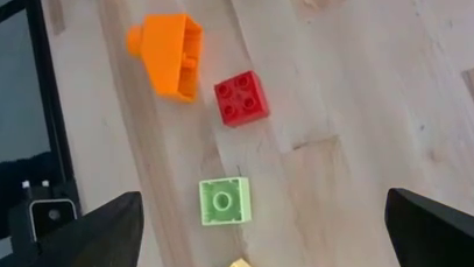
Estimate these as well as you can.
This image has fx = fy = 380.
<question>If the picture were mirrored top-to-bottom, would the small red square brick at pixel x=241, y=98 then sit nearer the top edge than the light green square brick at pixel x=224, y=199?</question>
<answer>no</answer>
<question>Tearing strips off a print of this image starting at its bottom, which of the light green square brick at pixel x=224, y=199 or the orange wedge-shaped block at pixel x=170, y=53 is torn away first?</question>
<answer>the light green square brick</answer>
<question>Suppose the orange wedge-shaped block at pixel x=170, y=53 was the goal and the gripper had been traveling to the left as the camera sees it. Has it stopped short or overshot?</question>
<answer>stopped short</answer>
